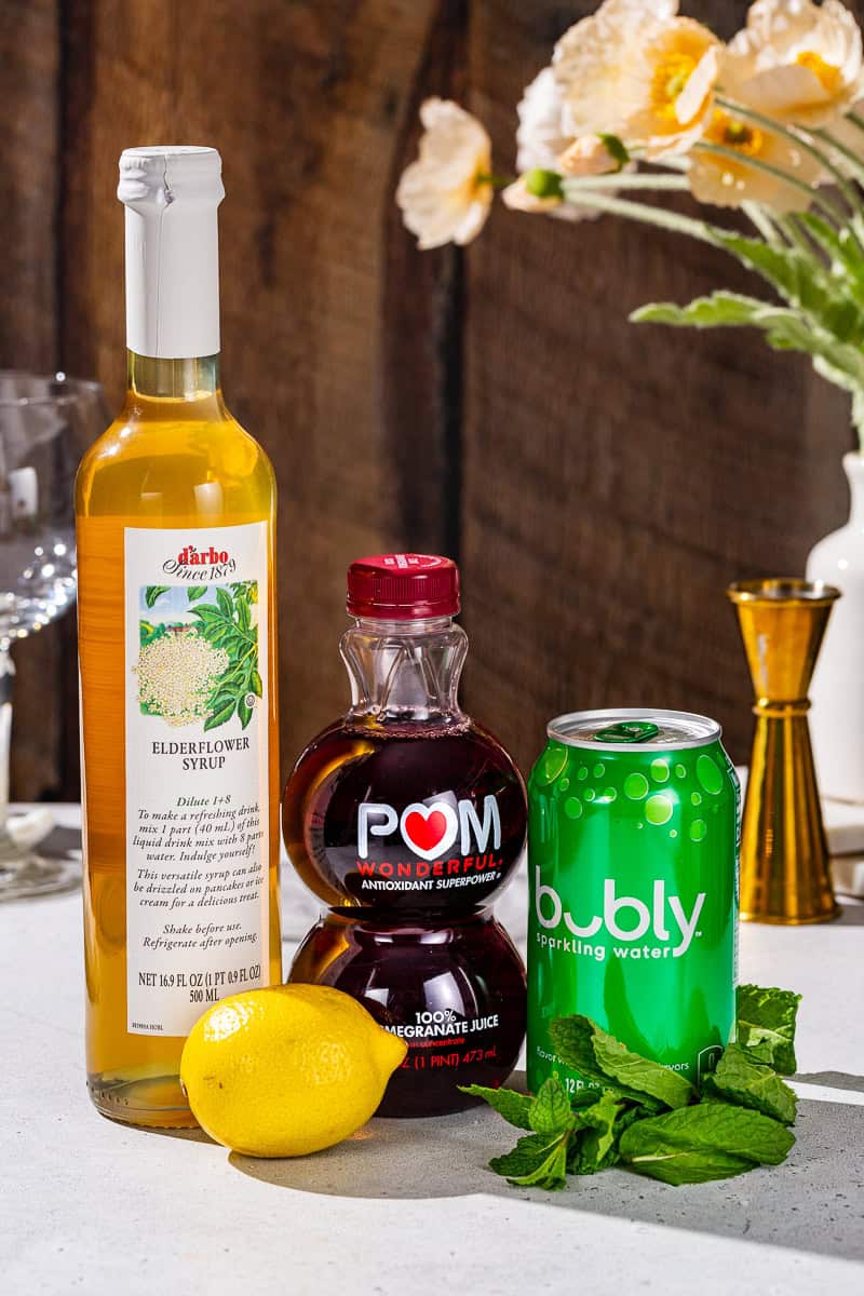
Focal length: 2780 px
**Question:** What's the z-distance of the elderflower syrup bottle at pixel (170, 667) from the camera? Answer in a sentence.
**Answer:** Along the camera's viewing axis, the elderflower syrup bottle at pixel (170, 667) is 87.2 centimetres out.

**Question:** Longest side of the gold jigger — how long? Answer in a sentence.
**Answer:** Measured end to end, the gold jigger is approximately 13.6 centimetres.

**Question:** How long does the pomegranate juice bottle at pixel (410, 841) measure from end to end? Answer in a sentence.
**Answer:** Judging from the image, the pomegranate juice bottle at pixel (410, 841) is about 18.1 centimetres long.

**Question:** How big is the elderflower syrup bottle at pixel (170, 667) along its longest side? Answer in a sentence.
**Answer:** The object referred to as the elderflower syrup bottle at pixel (170, 667) is roughly 30.8 centimetres long.

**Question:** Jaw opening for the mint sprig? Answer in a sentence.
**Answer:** Width-wise, the mint sprig comes in at 5.7 centimetres.

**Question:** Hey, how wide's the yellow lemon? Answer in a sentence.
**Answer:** Edge to edge, the yellow lemon spans 5.2 centimetres.

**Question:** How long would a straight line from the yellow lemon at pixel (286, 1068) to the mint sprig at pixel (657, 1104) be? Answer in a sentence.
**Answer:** The vector from the yellow lemon at pixel (286, 1068) to the mint sprig at pixel (657, 1104) has a length of 11.6 centimetres.

